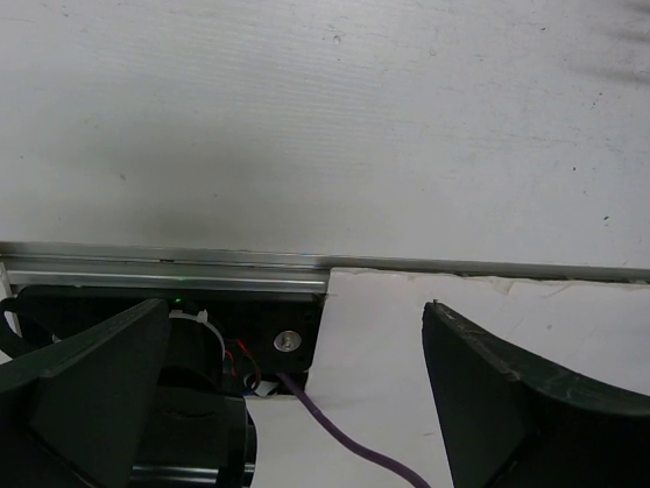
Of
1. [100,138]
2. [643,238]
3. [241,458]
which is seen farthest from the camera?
[643,238]

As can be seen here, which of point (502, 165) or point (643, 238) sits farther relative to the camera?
point (643, 238)

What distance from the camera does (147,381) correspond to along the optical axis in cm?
12.9

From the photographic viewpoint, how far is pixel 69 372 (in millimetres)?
87

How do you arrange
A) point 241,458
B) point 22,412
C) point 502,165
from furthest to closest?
1. point 502,165
2. point 241,458
3. point 22,412

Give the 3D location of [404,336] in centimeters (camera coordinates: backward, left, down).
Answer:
(-35.6, -6.2, 7.2)

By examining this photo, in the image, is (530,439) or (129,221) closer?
(530,439)

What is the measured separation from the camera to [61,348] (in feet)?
0.318

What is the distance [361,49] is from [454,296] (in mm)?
189

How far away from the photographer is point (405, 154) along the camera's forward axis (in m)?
0.284

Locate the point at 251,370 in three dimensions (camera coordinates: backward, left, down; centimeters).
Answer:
(-34.5, 5.7, 9.7)

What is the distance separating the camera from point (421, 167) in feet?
0.951

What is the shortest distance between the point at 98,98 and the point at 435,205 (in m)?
0.209

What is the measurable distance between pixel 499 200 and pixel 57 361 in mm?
287

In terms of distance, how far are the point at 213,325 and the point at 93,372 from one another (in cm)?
21.0

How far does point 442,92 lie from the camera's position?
0.881ft

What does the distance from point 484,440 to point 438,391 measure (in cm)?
3.4

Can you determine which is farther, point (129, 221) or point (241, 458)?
point (129, 221)

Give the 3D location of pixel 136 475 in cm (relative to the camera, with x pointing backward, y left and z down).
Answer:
(-18.5, 7.9, 9.7)

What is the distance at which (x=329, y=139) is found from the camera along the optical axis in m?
0.270

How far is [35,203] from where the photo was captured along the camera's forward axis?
0.841ft

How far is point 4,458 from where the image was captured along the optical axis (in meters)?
0.069

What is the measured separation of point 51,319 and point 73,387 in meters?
0.239
